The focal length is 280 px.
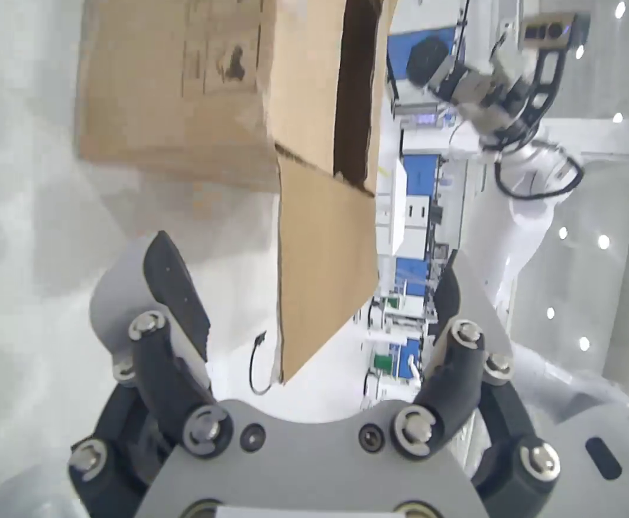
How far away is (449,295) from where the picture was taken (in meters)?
0.104

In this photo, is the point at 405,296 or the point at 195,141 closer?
the point at 195,141

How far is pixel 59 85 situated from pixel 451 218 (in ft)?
22.818

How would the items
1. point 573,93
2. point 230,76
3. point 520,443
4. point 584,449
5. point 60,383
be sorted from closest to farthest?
point 520,443
point 230,76
point 60,383
point 584,449
point 573,93

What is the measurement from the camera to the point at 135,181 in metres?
0.232

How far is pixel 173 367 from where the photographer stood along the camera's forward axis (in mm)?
73

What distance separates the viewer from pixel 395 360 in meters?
5.446

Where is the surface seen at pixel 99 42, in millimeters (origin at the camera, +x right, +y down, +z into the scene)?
(-142, -141, 164)

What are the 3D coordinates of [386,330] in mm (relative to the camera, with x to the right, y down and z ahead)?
(1337, 1315, 5301)

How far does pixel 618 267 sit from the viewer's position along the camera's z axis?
186.01 inches

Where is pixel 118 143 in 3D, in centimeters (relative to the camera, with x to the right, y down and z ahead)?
(-12.4, -7.3, 16.9)

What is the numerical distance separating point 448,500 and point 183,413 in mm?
59

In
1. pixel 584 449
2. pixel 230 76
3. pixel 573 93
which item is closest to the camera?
pixel 230 76

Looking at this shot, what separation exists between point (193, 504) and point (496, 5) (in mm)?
7062

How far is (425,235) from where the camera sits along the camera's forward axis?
3113 mm

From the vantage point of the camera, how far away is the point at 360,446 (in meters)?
0.060

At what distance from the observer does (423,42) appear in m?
0.306

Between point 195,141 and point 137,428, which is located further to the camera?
point 195,141

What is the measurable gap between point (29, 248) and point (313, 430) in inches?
8.58

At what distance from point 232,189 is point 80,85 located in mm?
190

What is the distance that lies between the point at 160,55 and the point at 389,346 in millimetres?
5759

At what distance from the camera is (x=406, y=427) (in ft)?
0.199

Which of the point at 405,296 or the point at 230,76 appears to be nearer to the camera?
the point at 230,76
